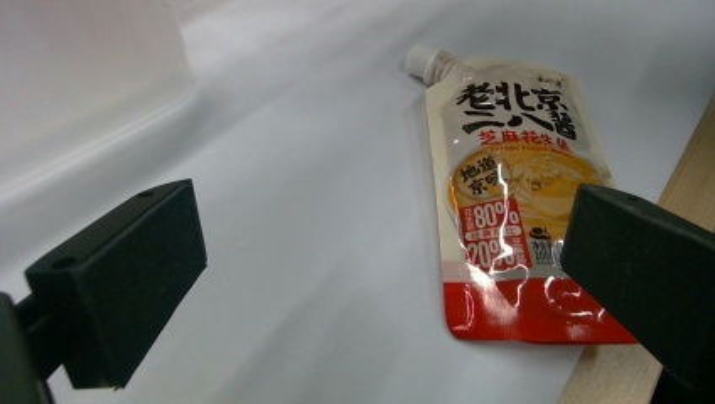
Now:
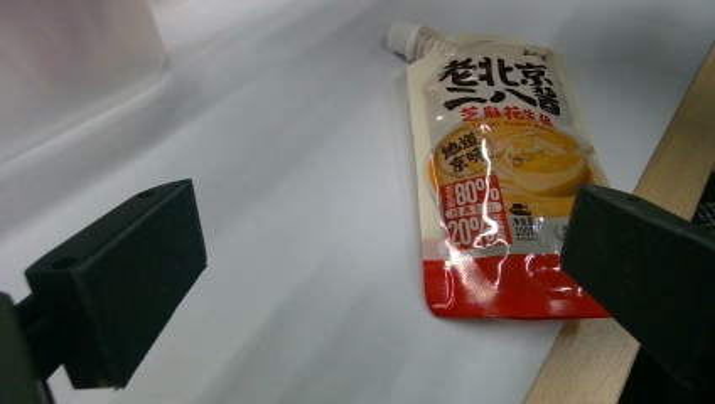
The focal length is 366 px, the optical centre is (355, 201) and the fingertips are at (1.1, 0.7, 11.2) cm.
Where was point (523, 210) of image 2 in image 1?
[543, 234]
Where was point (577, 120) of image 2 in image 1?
[593, 145]
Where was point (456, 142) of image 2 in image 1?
[474, 165]
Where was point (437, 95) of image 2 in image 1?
[455, 118]
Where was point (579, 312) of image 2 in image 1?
[598, 337]
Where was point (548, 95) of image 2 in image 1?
[565, 120]
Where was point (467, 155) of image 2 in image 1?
[486, 179]
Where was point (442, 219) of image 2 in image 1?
[462, 241]
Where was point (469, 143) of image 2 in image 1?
[488, 167]
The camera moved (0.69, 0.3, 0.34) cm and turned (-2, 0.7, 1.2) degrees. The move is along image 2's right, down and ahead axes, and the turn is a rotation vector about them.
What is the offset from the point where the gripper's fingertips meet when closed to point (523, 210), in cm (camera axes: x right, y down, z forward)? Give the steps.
Same point in image 1: (543, 234)
Lens distortion: small
Without the rotation = (543, 234) rotated by (2, -0.7, -1.2) degrees = (537, 217)
Shift in x = 537 - 523 = 14 px
Pixels from centre = 537 - 355 = 182 px
Depth = (focal length · move right - pixels from centre · move ahead) / shift = (366 · 0.69 - 182 · 0.34) / 14 = (252.54 - 61.88) / 14 = 190.66 / 14 = 13.6 cm
Right of the camera = (x - centre x) · depth / focal length = (523 - 355) · 13.6 / 366 = 6.2 cm
Down from the camera = (y - centre y) · depth / focal length = (210 - 201) · 13.6 / 366 = 0.3 cm
From the fingertips = (right, down, depth) - fingertips = (6.2, 0.3, 13.6) - (1.1, 0.7, 11.2) = (5.1, -0.4, 2.4) cm
Would closing now pinch that exact spot? no
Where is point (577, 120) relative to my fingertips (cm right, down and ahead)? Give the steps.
Same point in image 1: (593, 145)
Lens distortion: small
Without the rotation = (593, 145) rotated by (2, -0.7, -1.2) degrees = (587, 127)
Shift in x = 587 - 577 = 10 px
Pixels from centre = 587 - 355 = 232 px
Depth = (focal length · move right - pixels from centre · move ahead) / shift = (366 · 0.69 - 232 · 0.34) / 10 = (252.54 - 78.88) / 10 = 173.66 / 10 = 17.4 cm
Right of the camera = (x - centre x) · depth / focal length = (577 - 355) · 17.4 / 366 = 10.6 cm
Down from the camera = (y - centre y) · depth / focal length = (120 - 201) · 17.4 / 366 = -3.9 cm
From the fingertips = (right, down, depth) - fingertips = (10.6, -3.9, 17.4) - (1.1, 0.7, 11.2) = (9.5, -4.6, 6.2) cm
Would closing now pinch that exact spot? no
